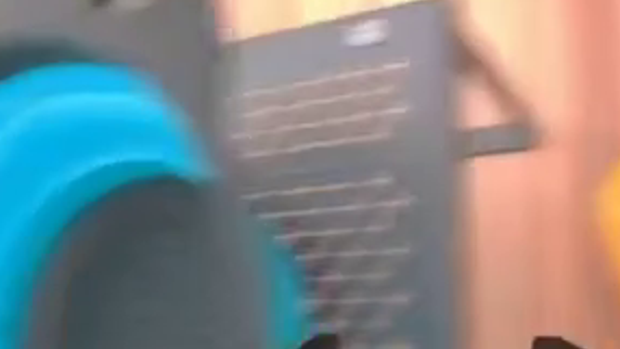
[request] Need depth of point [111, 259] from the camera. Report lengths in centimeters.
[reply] Depth: 27.1cm.
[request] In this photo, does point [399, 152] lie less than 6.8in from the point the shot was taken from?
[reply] No.
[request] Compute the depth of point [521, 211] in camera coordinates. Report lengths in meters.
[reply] It's about 0.361m away.
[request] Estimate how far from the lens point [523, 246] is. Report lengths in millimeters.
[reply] It's roughly 356mm from the lens.
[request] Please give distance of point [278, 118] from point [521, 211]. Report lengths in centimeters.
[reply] Around 16.3cm.
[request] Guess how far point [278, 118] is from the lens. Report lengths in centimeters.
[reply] Roughly 26.0cm.
